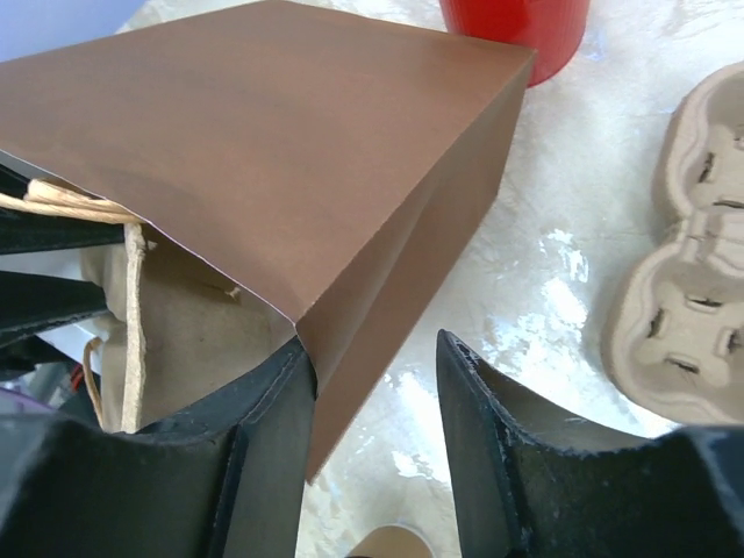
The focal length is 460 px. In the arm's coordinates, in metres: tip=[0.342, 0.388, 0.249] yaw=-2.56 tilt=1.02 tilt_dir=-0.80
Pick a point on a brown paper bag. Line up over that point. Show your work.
Brown paper bag: at (319, 150)
Going straight down, the gripper lands at: (461, 339)
Error right in the image ≈ -0.024 m
Error up in the image ≈ 0.069 m
Image right, in the arm's axes = (cos(yaw), sin(yaw)) = (cos(-2.56), sin(-2.56)) = (-0.836, -0.549)
Image up, in the arm's axes = (-sin(yaw), cos(yaw)) = (0.549, -0.836)
Move = error right × image right + error up × image up = -0.024 × (-0.836, -0.549) + 0.069 × (0.549, -0.836) = (0.058, -0.045) m
Goal = tip + move = (0.342, 0.388) + (0.058, -0.045) = (0.400, 0.343) m
Distance to move = √(0.058² + (-0.045)²) = 0.073 m
Lined up to begin with (within 0.02 m)? 0.073 ≥ 0.02, so no
